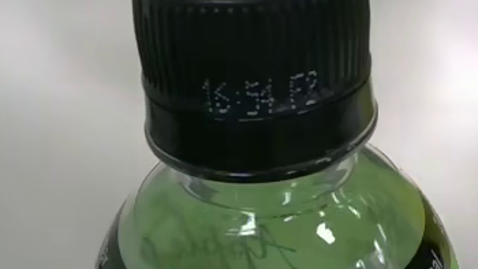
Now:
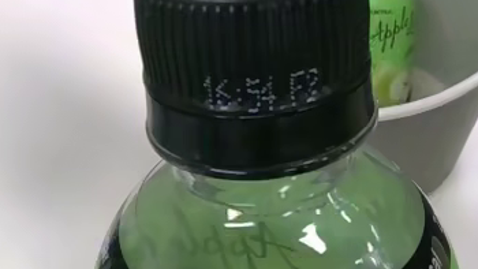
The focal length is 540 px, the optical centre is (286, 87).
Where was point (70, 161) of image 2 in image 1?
out of view
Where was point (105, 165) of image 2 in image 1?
out of view
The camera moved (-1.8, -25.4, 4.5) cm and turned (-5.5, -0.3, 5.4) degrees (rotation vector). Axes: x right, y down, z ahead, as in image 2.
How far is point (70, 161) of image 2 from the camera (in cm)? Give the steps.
In image 1: out of view, so can't triangulate
Depth ≈ 54.6 cm
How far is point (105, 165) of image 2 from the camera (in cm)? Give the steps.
In image 1: out of view, so can't triangulate
Depth ≈ 53.6 cm
